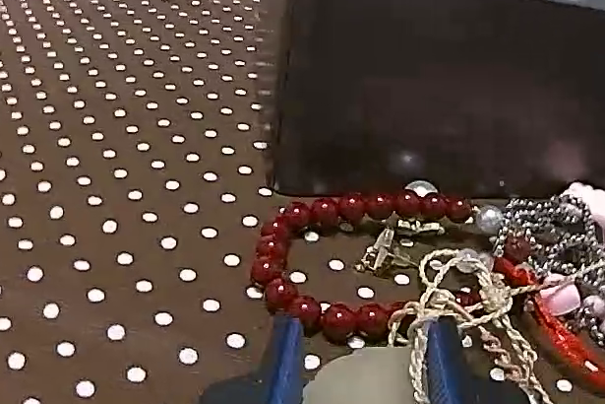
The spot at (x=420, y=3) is 0.06 metres above the work surface.
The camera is 0.10 metres above the work surface.
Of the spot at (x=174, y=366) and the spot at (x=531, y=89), the spot at (x=531, y=89) is higher.
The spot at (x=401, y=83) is 0.04 metres above the work surface.
